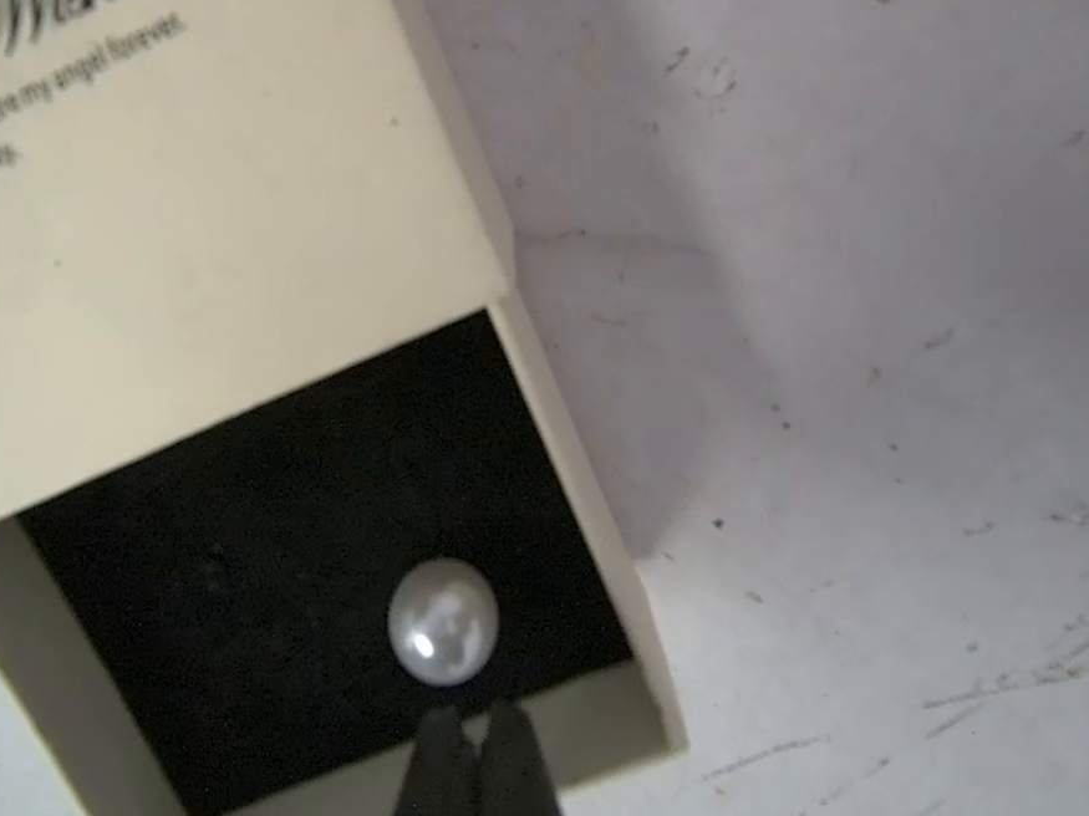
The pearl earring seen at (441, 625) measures 1.5 cm across.
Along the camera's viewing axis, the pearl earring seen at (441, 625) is 11.0 cm out.
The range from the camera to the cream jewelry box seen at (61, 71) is 8.5 cm.
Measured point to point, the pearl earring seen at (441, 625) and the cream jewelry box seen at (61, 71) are 7.7 cm apart.
